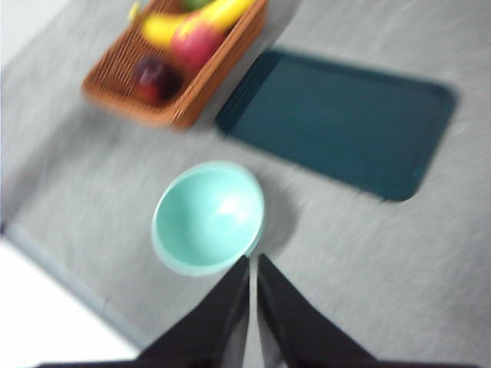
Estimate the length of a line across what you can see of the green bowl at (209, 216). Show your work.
True size ≈ 12.1 cm
Edges: (153, 218), (263, 218)
Size in pixels = 263 − 153 = 110 px
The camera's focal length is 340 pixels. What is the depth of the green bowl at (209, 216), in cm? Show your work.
Distance from the camera = focal length × true size ÷ size in pixels = 340 × 12.1 ÷ 110 = 37.4 cm
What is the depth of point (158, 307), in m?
0.381
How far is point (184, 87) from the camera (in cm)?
51.5
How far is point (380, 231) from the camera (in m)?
0.352
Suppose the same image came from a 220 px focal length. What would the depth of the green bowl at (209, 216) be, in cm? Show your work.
Distance from the camera = focal length × true size ÷ size in pixels = 220 × 12.1 ÷ 110 = 24.2 cm
